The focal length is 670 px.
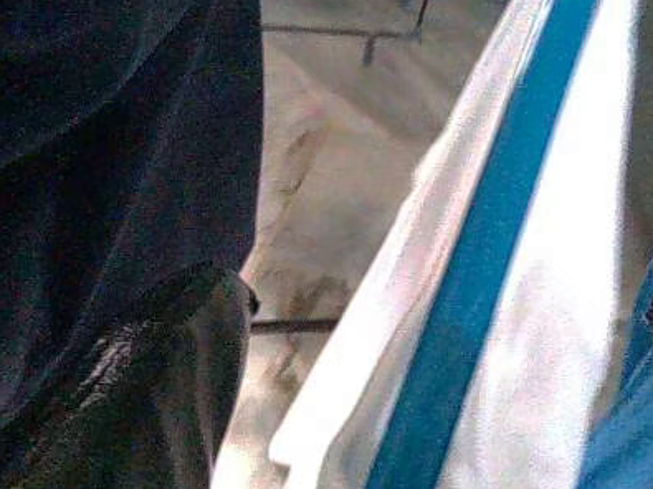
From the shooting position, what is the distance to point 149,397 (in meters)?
0.071

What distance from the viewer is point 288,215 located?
3.170 feet

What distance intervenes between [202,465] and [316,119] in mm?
1007

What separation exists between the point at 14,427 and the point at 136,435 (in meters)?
0.012

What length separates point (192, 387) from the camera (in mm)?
81

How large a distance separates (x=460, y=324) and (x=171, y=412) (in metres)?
0.068

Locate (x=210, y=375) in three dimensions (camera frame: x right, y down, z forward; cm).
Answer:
(-1.5, 1.7, 8.8)

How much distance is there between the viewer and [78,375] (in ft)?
0.237

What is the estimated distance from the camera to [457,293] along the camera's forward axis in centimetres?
13.2

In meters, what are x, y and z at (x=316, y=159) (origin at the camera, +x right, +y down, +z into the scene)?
(-0.014, -0.126, 1.026)

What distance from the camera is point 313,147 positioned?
1.038 m

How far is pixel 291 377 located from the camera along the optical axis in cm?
84.4

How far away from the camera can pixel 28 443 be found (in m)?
0.066

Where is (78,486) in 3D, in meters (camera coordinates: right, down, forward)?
(-0.022, 0.022, 0.062)

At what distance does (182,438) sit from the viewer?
0.257 ft
